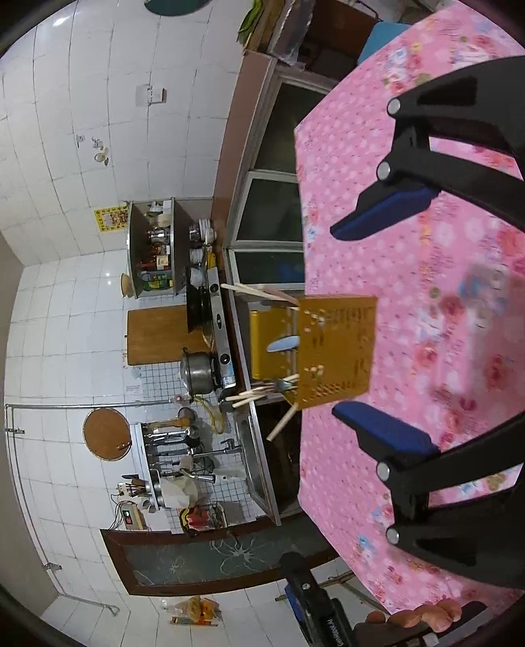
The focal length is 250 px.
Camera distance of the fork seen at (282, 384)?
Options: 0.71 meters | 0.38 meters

0.38 meters

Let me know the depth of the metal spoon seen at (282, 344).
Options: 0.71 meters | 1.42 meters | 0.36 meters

0.36 meters

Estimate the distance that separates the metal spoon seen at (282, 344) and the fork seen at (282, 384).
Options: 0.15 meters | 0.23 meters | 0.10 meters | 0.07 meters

0.07 meters

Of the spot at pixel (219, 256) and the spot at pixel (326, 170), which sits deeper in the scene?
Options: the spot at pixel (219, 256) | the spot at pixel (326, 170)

the spot at pixel (219, 256)

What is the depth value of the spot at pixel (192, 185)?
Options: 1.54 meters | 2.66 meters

1.54 meters

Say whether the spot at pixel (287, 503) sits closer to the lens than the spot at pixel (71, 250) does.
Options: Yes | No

Yes

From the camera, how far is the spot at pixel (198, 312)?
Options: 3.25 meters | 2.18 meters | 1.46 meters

1.46 meters

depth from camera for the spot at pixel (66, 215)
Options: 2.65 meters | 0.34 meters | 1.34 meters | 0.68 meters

1.34 meters

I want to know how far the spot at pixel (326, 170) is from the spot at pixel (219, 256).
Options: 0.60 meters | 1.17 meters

1.17 meters

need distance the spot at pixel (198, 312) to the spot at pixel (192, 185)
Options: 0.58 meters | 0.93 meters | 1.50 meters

0.93 meters

